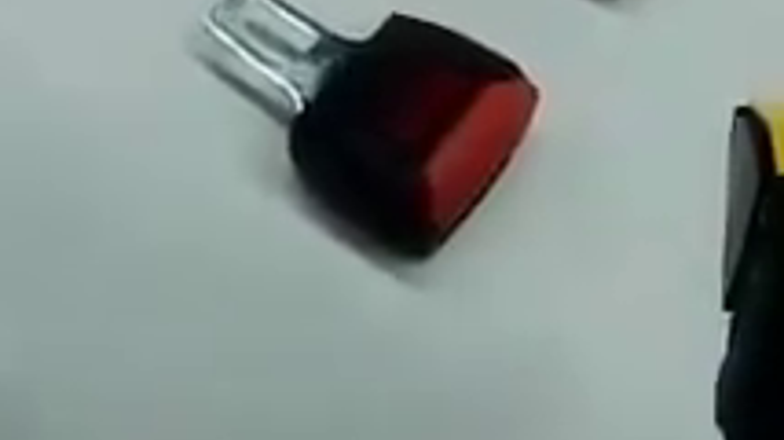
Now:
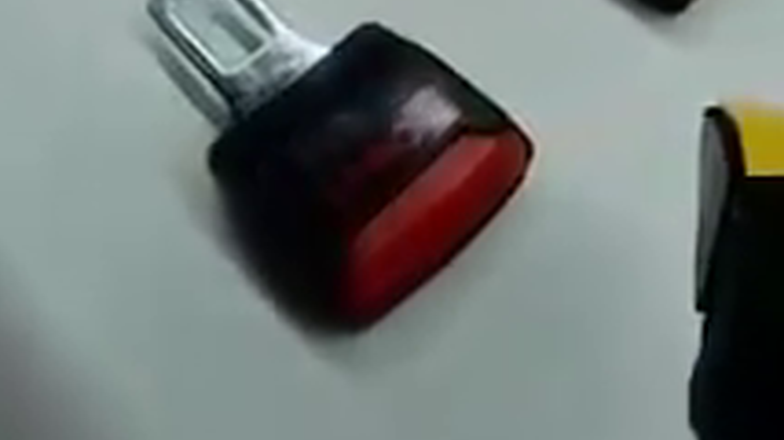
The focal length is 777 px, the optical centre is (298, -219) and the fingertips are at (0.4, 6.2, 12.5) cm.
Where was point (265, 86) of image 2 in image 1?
[321, 71]
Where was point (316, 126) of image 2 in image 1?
[375, 91]
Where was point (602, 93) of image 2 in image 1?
[569, 54]
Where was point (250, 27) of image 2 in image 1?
[293, 28]
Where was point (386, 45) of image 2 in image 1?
[416, 29]
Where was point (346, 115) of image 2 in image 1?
[397, 80]
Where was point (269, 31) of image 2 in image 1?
[310, 29]
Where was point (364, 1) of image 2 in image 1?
[379, 1]
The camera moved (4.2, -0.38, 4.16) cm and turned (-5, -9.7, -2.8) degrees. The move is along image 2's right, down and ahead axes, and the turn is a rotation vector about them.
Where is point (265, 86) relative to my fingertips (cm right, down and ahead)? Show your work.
In image 1: (321, 71)
Lens distortion: large, but it has little effect on this depth
Without the rotation = (321, 71) rotated by (5, 9.7, 2.8) degrees = (440, 4)
Shift in x = 440 - 265 = 175 px
Pixels from centre = 440 - 298 = 142 px
Depth = (focal length × move right - pixels from centre × move ahead) / shift = (777 × 4.2 - 142 × 4.16) / 175 = (3263.4 - 590.72) / 175 = 2672.68 / 175 = 15.3 cm
Right of the camera ≈ -0.7 cm
Down from the camera ≈ 6.4 cm
Offset = (right, down, depth) - fingertips = (-0.7, 6.4, 15.3) - (0.4, 6.2, 12.5) = (-1.1, 0.2, 2.8) cm
Between the fingers? no
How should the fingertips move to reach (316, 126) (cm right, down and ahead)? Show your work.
In image 1: (375, 91)
Lens distortion: large, but it has little effect on this depth
Without the rotation = (375, 91) rotated by (5, 9.7, 2.8) degrees = (493, 29)
Shift in x = 493 - 316 = 177 px
Pixels from centre = 493 - 298 = 195 px
Depth = (focal length × move right - pixels from centre × move ahead) / shift = (777 × 4.2 - 195 × 4.16) / 177 = (3263.4 - 811.2) / 177 = 2452.2 / 177 = 13.9 cm
Right of the camera ≈ 0.3 cm
Down from the camera ≈ 6.6 cm
Offset = (right, down, depth) - fingertips = (0.3, 6.6, 13.9) - (0.4, 6.2, 12.5) = (-0.1, 0.4, 1.4) cm
Between the fingers? maybe
